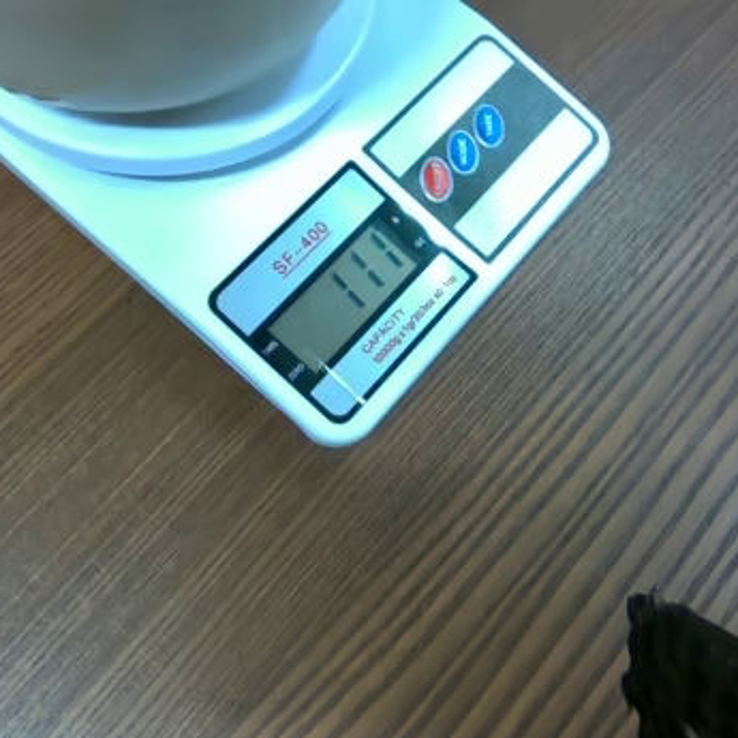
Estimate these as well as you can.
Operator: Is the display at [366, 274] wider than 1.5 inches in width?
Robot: no
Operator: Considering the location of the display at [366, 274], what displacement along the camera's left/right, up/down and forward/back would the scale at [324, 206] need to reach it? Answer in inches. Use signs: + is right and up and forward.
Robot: [0.5, -0.9, -0.1]
